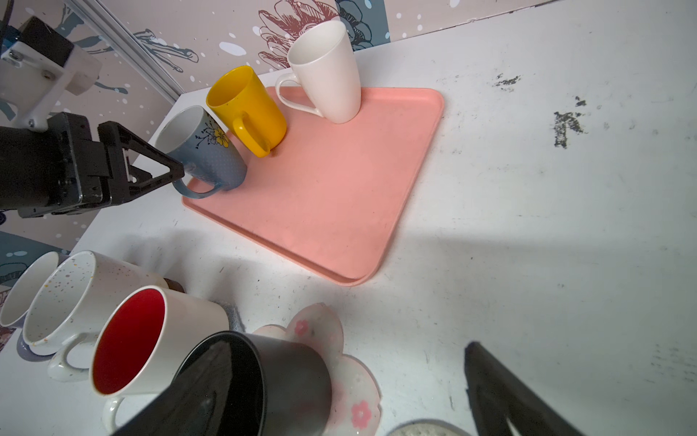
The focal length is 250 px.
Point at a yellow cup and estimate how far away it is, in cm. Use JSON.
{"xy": [238, 99], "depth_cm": 32.8}
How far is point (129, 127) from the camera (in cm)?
64.1
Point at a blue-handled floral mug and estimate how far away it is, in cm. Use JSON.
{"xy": [192, 140], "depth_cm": 32.3}
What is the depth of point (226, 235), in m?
0.36
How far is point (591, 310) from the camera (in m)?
0.18
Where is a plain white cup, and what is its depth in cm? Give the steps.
Location: (330, 97)
Endpoints: (288, 54), (359, 79)
Size in the image = √((359 − 288)² + (79 − 54)²) = 75 px
Actual size ≈ 9.8 cm
Distance from the camera = focal length × actual size ÷ size in the image = 250 × 9.8 ÷ 75 = 32.7 cm
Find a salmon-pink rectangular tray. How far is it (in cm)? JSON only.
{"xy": [318, 202], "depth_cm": 32.3}
